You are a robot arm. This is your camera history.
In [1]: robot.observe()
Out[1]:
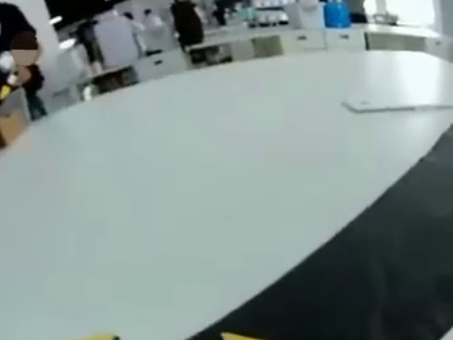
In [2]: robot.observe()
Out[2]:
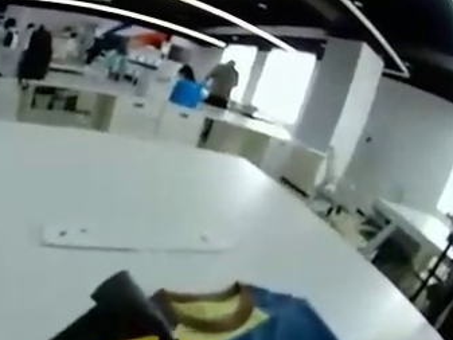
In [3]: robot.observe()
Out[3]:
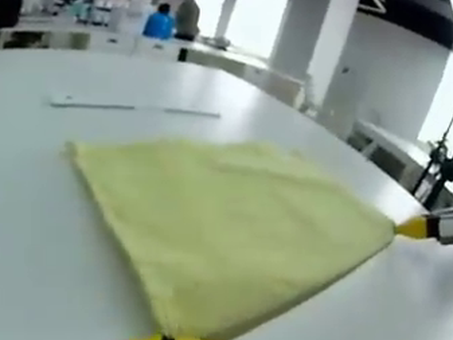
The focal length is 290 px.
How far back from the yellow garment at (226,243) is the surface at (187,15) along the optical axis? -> About 390.2 cm
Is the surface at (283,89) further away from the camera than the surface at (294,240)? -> Yes
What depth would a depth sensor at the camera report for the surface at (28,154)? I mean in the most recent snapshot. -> About 22.7 cm
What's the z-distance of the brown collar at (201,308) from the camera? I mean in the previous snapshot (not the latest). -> About 30.9 cm
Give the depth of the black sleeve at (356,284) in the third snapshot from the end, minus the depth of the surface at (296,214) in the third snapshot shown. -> -10.7 cm
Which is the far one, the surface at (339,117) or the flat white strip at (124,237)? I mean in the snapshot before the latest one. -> The surface at (339,117)
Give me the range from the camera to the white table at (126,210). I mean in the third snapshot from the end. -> About 28.9 cm
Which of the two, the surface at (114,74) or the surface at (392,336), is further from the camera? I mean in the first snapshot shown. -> The surface at (114,74)
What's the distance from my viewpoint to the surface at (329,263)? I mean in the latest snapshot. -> About 23.1 cm
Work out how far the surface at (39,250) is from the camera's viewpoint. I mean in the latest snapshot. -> About 14.2 cm
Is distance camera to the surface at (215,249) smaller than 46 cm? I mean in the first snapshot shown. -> Yes
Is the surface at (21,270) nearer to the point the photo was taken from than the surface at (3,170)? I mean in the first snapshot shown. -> Yes
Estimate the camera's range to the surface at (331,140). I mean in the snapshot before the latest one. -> About 399.8 cm
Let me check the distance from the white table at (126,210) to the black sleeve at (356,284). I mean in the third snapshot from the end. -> About 23.3 cm
